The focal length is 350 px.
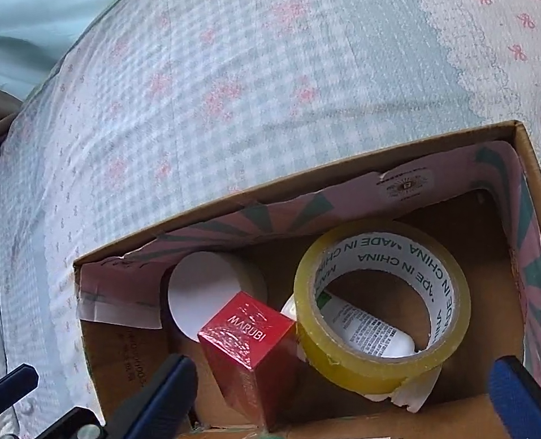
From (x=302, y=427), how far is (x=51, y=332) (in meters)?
0.455

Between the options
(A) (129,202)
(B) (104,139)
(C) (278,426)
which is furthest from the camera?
(B) (104,139)

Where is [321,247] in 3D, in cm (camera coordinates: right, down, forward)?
(2.7, 1.5, 18.5)

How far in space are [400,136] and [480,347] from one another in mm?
155

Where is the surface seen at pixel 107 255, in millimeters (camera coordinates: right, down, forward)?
(-120, 23, 231)

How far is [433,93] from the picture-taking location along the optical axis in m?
0.217

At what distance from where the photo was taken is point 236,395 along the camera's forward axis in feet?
0.684

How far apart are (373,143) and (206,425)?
0.283 meters

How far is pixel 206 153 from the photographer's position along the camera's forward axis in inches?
12.29

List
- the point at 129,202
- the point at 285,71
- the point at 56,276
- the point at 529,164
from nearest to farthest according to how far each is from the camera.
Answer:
the point at 529,164
the point at 285,71
the point at 129,202
the point at 56,276

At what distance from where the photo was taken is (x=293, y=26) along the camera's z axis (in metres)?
0.285

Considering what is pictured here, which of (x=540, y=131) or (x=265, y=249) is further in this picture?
(x=265, y=249)

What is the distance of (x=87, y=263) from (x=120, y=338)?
68 mm

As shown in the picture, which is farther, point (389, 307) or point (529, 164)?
point (389, 307)

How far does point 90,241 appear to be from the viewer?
0.403 metres

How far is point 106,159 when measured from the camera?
403mm

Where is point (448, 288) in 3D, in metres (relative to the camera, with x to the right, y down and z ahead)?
(0.095, 0.036, 0.166)

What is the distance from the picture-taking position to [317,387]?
228 mm

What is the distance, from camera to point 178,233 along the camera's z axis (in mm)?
209

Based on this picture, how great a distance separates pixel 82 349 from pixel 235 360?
34.7cm

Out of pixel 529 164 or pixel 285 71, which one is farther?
pixel 285 71

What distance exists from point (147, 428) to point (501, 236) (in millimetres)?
214

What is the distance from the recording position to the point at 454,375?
7.20 inches
